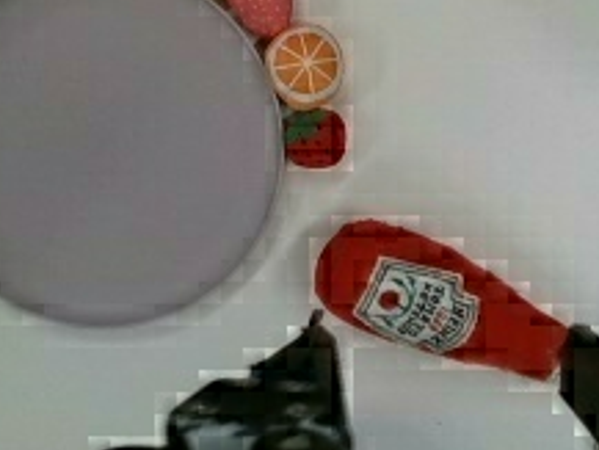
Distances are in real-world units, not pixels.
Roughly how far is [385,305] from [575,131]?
19.6 centimetres

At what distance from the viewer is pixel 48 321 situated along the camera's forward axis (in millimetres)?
582

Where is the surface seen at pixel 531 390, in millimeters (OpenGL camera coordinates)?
(162, -115, -600)

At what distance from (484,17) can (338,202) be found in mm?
167

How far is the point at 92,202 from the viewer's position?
0.578 metres

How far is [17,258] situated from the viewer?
57.4 cm

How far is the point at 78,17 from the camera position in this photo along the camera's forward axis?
56.9cm

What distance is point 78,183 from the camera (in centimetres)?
57.7

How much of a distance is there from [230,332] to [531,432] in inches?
8.70

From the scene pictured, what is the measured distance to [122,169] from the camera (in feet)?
1.900

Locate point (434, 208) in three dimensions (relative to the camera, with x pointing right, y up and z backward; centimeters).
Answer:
(9.5, 1.2, -59.9)

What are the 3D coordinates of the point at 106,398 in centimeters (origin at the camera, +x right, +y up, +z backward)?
(-13.2, -11.9, -58.4)

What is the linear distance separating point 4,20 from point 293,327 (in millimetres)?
285

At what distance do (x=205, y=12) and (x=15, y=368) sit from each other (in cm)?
27.3

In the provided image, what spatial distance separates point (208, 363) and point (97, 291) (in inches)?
3.55

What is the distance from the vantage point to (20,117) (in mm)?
570

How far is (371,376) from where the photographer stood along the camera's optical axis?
59.3 cm

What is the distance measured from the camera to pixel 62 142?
574mm
